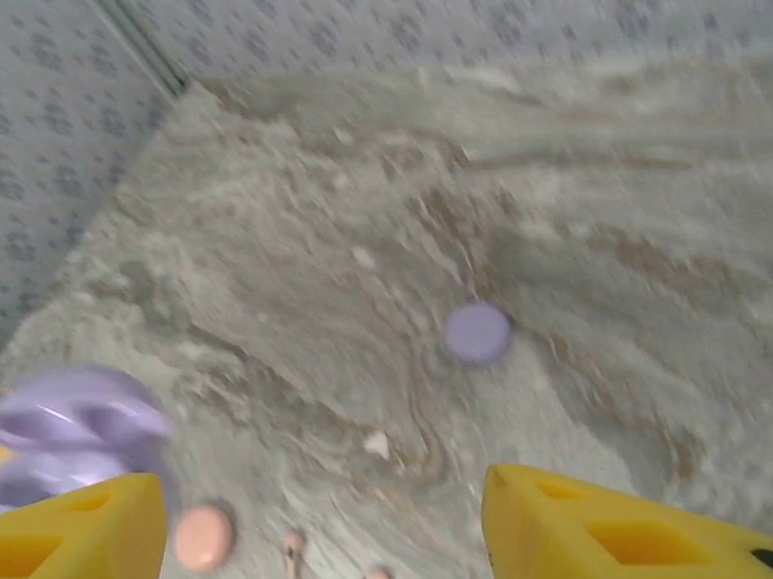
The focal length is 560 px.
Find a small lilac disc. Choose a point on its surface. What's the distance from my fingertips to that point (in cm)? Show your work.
Where the fingertips would meet: pixel (322, 494), depth ≈ 9.3 cm
Small lilac disc: pixel (479, 325), depth ≈ 42.4 cm
Ahead = object depth − fingertip depth = 42.4 − 9.3 = 33.1 cm
Right of the fingertips ≈ 12.2 cm
Down from the fingertips ≈ -0.3 cm
Total distance = √(ahead² + right² + down²) = √(33.1² + 12.2² + (-0.3)²) = 35.3 cm
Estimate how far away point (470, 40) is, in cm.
60.7
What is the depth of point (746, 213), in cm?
39.9
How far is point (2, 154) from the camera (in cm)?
73.2
